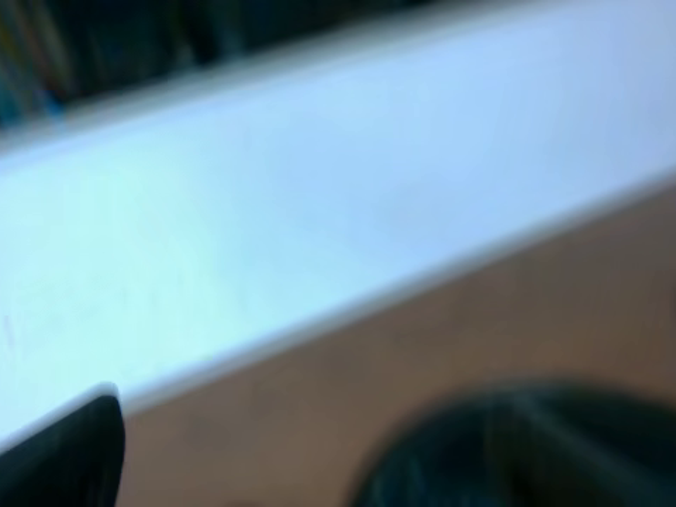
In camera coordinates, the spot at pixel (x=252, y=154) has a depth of 23.2 inches.
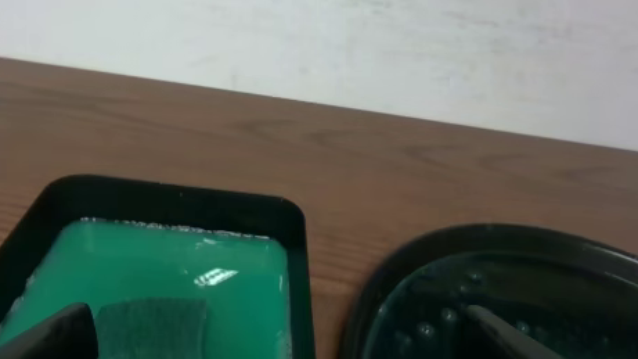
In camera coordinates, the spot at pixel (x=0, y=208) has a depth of 13.0 inches.
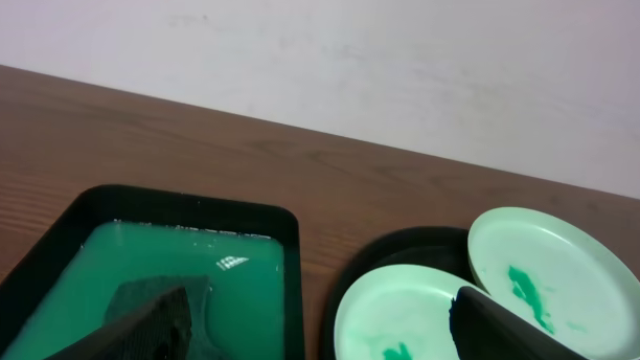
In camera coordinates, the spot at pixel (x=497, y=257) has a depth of 15.0 inches.
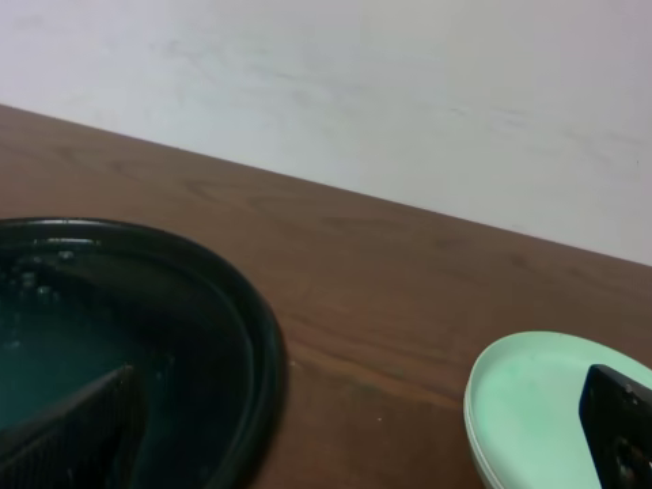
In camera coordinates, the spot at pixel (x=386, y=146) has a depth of 22.9 inches.
